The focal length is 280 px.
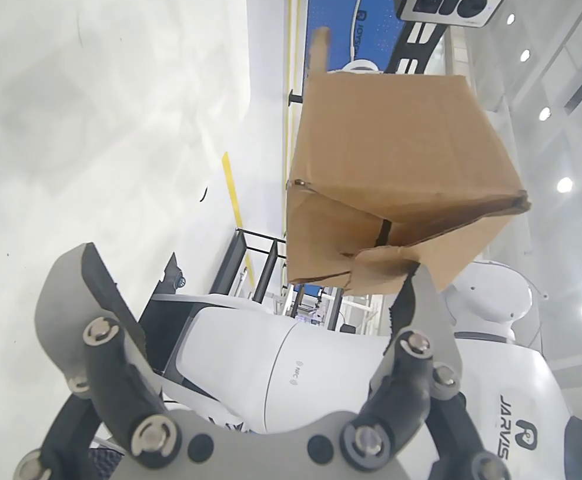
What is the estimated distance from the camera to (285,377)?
457mm

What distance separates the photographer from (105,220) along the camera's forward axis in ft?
0.87

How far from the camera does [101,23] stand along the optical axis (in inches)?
8.09

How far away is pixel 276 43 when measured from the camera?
2.49 meters

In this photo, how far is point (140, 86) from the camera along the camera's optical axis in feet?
0.88

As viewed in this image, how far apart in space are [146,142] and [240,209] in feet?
7.69

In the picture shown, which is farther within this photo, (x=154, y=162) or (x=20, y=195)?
(x=154, y=162)

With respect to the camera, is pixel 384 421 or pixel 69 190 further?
pixel 69 190

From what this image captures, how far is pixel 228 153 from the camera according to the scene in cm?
204.6

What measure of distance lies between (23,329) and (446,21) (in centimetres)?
39.4

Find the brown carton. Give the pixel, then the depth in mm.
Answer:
(404, 134), 119 mm

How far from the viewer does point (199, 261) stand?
6.675 feet

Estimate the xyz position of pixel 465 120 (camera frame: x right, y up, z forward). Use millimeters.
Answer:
(73, 50, 124)

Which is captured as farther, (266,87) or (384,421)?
(266,87)

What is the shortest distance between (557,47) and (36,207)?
21.929 ft

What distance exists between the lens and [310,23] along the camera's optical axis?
2714 mm

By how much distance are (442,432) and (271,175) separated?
11.424 feet

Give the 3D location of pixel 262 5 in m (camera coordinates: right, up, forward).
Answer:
(-0.198, 1.673, 1.983)
